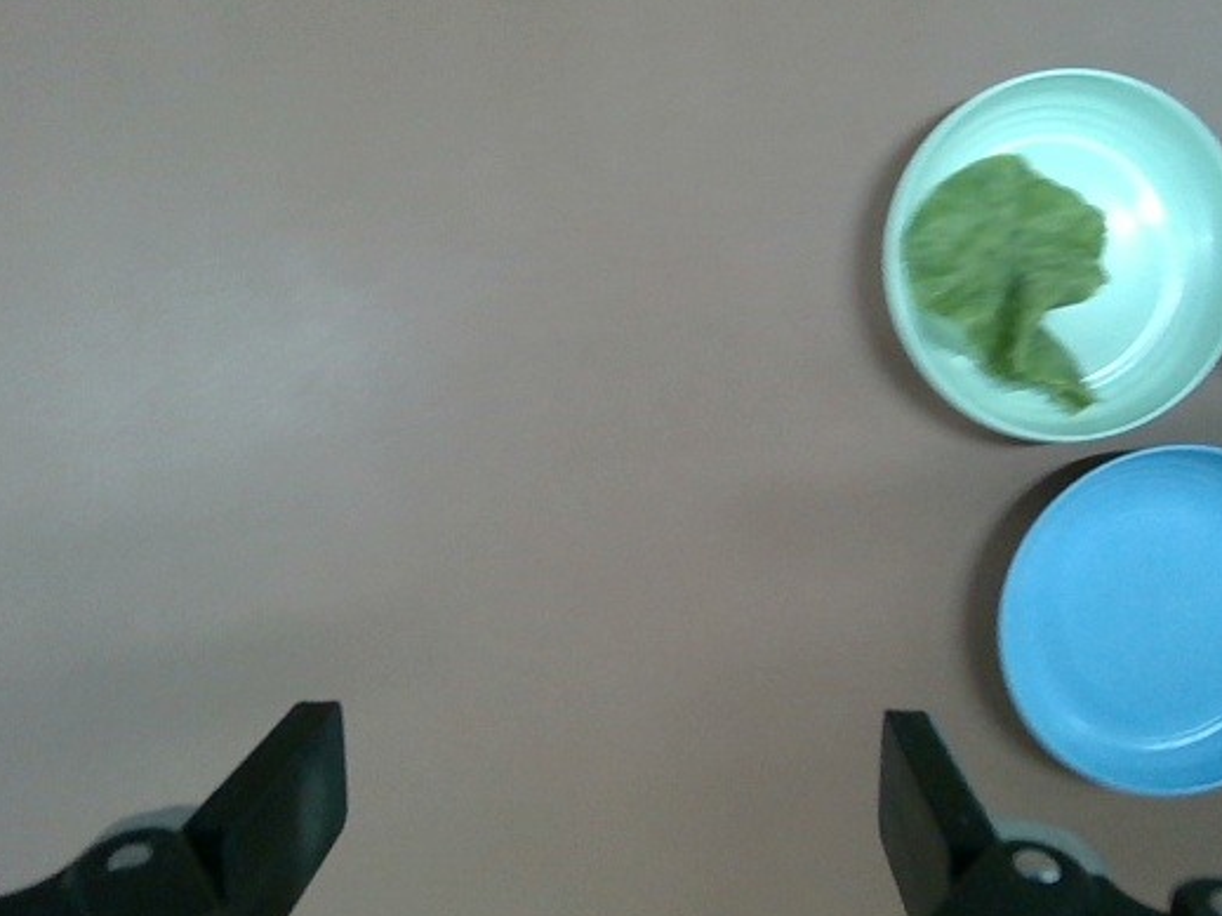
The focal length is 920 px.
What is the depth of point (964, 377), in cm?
50.3
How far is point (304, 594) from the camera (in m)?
0.51
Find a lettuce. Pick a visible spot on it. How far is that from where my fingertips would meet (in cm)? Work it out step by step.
Where the fingertips would meet: pixel (614, 753), depth ≈ 16.4 cm
Lettuce: pixel (999, 255), depth ≈ 49.7 cm
Ahead = object depth - fingertip depth = 49.7 - 16.4 = 33.3 cm
Right of the fingertips ≈ 19.0 cm
Down from the fingertips ≈ -14.6 cm
Total distance = √(ahead² + right² + down²) = √(33.3² + 19.0² + (-14.6)²) = 41.0 cm
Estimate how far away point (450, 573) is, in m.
0.51
